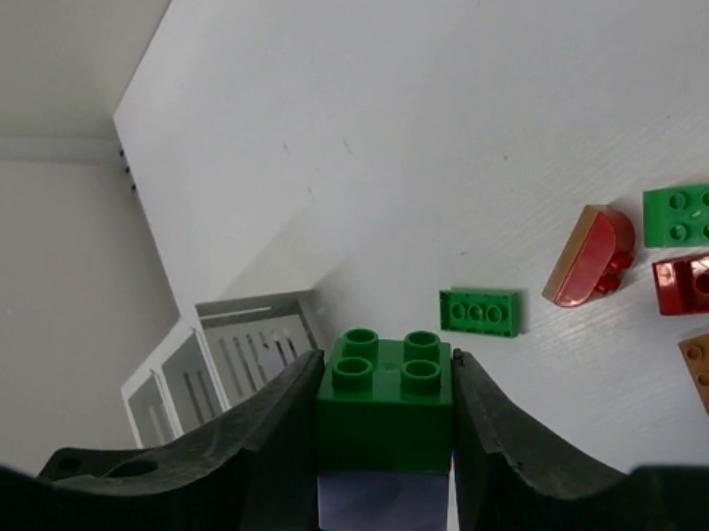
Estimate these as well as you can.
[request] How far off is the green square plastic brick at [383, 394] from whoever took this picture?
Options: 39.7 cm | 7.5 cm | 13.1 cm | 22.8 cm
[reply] 13.1 cm
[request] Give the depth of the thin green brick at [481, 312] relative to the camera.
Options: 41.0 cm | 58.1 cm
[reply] 41.0 cm
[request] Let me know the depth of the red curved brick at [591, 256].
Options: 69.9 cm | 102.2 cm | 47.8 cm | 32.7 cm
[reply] 32.7 cm
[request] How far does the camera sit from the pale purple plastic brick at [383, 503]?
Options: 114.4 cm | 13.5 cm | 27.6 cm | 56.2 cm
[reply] 13.5 cm
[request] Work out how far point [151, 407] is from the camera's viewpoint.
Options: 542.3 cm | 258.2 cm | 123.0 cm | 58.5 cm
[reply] 58.5 cm
